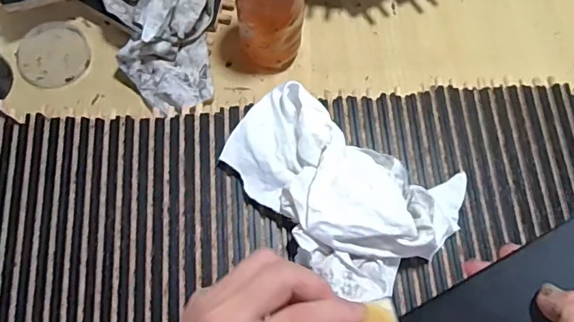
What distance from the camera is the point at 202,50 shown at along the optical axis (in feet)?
1.84

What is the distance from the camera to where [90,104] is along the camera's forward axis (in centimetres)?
56.7

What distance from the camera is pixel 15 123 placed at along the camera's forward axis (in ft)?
1.64

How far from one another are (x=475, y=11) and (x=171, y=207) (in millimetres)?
437

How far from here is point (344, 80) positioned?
0.58m

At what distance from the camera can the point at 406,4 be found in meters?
0.62

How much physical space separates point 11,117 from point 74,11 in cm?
16.8

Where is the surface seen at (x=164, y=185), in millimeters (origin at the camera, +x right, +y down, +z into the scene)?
(-120, 24, 488)

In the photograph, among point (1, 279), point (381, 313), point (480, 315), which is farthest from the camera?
point (1, 279)

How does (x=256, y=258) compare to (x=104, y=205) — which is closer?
(x=256, y=258)

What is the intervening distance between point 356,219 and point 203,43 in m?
0.28

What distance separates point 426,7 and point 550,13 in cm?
15.4

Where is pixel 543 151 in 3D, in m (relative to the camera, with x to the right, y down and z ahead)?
(0.257, -0.009, 0.500)

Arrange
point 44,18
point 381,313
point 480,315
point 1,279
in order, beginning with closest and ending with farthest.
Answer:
point 381,313, point 480,315, point 1,279, point 44,18

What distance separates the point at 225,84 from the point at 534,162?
1.117ft

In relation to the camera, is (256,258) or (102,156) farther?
(102,156)

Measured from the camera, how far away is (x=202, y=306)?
0.28 metres

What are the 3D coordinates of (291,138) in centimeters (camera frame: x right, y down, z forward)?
(0.4, -2.2, 47.0)

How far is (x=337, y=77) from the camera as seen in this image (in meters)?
0.59

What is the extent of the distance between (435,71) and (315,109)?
0.695 ft

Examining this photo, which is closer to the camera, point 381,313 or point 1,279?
point 381,313

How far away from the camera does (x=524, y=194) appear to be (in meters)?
0.48

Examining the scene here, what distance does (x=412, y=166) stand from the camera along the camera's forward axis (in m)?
0.49
